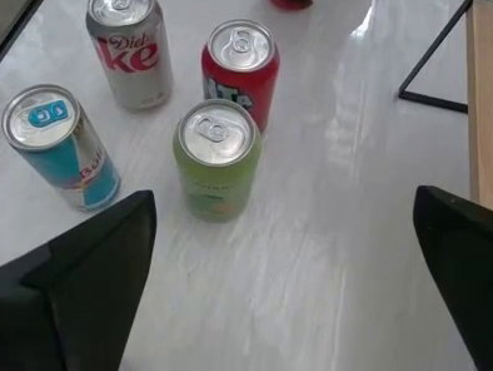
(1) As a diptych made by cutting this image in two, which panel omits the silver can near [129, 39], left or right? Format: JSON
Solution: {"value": "right"}
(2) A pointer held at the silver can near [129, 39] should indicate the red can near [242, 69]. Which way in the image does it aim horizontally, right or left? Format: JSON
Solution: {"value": "right"}
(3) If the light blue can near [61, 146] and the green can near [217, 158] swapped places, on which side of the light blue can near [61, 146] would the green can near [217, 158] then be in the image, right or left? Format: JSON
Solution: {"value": "left"}
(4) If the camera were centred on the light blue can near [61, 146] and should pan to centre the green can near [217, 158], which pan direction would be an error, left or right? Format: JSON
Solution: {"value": "left"}
